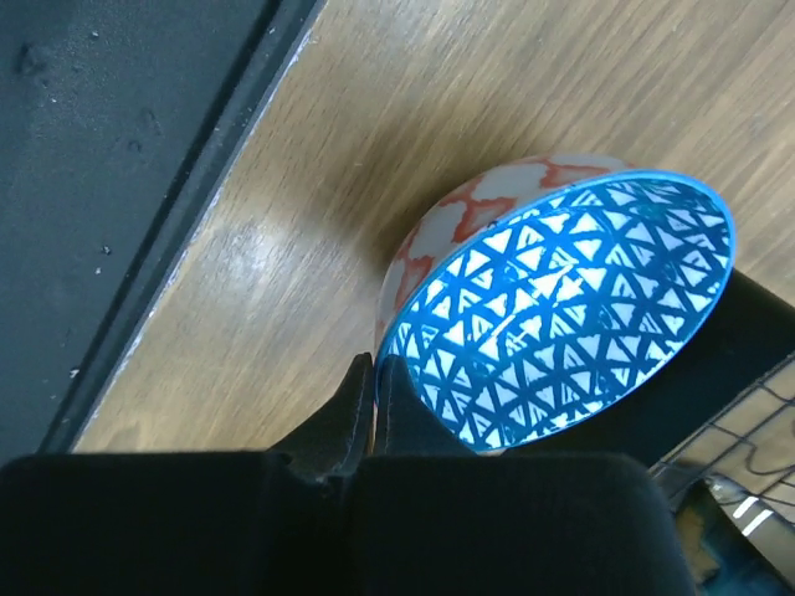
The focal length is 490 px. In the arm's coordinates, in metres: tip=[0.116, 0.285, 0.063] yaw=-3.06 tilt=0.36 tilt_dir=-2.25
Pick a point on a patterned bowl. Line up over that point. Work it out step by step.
Patterned bowl: at (548, 286)
Going straight down, the gripper lands at: (351, 278)
Error right in the picture ≈ 0.072 m
Error up in the picture ≈ -0.002 m
Picture right, in the arm's axes = (cos(yaw), sin(yaw)) = (cos(-3.06), sin(-3.06)) = (-0.997, -0.082)
Picture up, in the arm's axes = (-sin(yaw), cos(yaw)) = (0.082, -0.997)
Move = error right × picture right + error up × picture up = 0.072 × (-0.997, -0.082) + (-0.002) × (0.082, -0.997) = (-0.072, -0.004) m
Goal = tip + move = (0.116, 0.285) + (-0.072, -0.004) = (0.044, 0.281) m
Length of the move = √((-0.072)² + (-0.004)²) = 0.072 m
Lined up to begin with (within 0.02 m)? 0.072 ≥ 0.02, so no
